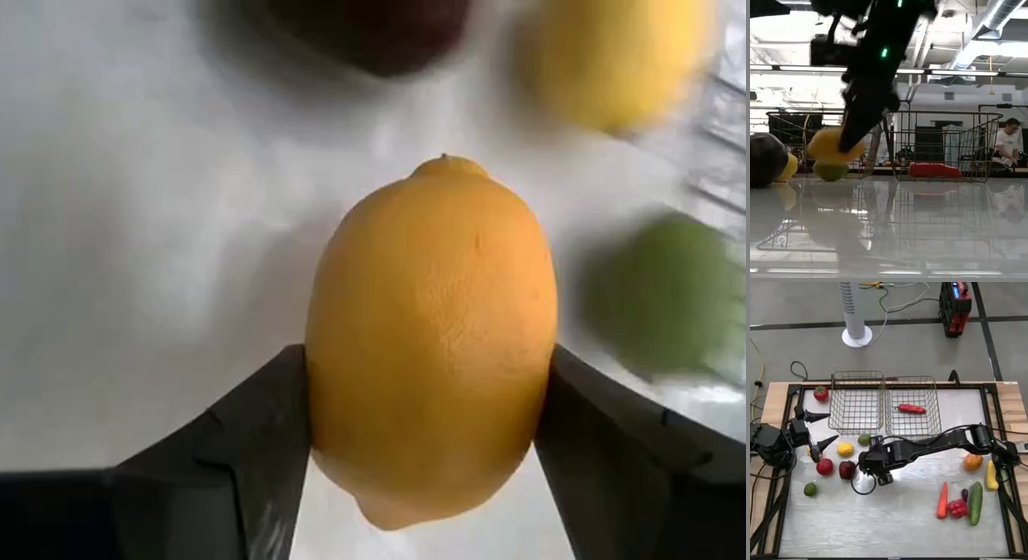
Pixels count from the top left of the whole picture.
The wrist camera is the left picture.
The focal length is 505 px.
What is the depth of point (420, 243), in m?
0.085
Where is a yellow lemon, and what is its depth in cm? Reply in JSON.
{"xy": [431, 333], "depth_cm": 8.2}
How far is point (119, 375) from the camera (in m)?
0.150
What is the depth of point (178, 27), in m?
0.154
